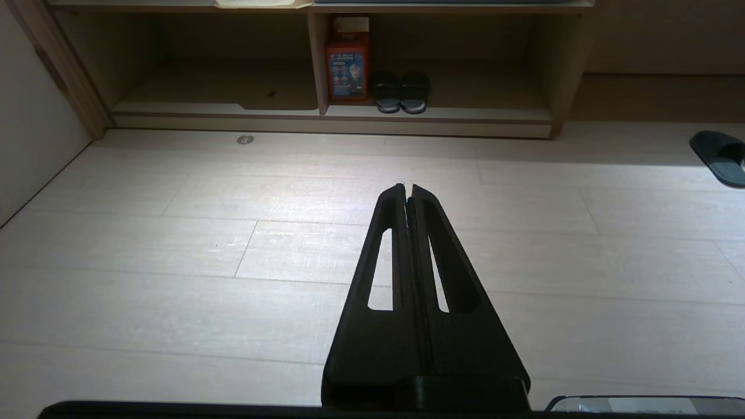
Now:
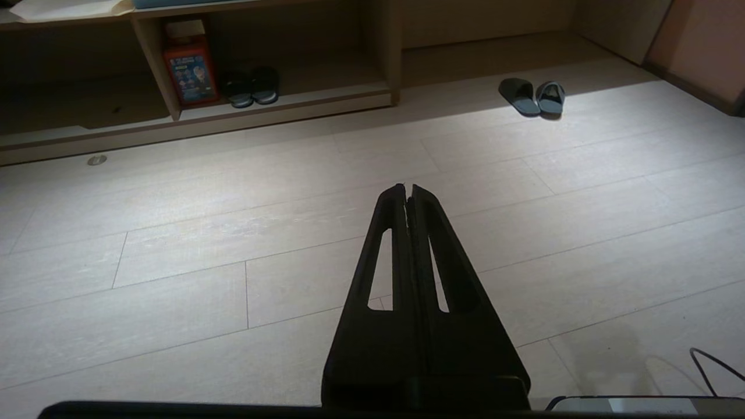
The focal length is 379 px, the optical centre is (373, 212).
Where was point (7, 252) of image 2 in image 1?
[159, 214]
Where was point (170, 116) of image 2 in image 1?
[317, 109]
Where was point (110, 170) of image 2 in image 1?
[254, 152]
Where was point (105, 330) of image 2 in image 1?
[221, 320]
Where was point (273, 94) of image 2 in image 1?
[422, 104]
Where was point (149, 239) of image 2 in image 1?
[275, 234]
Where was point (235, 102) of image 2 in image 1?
[382, 106]
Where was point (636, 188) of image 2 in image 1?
out of view
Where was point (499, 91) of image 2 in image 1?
[691, 145]
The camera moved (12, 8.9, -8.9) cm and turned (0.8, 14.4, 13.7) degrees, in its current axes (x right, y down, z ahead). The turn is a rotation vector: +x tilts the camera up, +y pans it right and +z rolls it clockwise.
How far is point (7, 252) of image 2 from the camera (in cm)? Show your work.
Same point in image 1: (159, 214)
Lens distortion: small
With the camera's turn undone = (159, 214) rotated by (-0.8, -14.4, -13.7) degrees = (19, 294)
Disparity in y = 294 − 252 = 42 px
Pixels from centre = 294 − 212 = 82 px
Depth = (focal length × move down − pixels from centre × move ahead) ÷ disparity = (379 × 8.9 − 82 × (-8.9)) ÷ 42 = (3373.1 − (-729.8)) ÷ 42 = 4102.9 ÷ 42 = 97.7 cm
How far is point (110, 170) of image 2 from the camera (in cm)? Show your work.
Same point in image 1: (254, 152)
Lens distortion: small
With the camera's turn undone = (254, 152) rotated by (-0.8, -14.4, -13.7) degrees = (127, 196)
Disparity in y = 196 − 170 = 26 px
Pixels from centre = 196 − 212 = -16 px
Depth = (focal length × move down − pixels from centre × move ahead) ÷ disparity = (379 × 8.9 − (-16) × (-8.9)) ÷ 26 = (3373.1 − 142.4) ÷ 26 = 3230.7 ÷ 26 = 124.3 cm
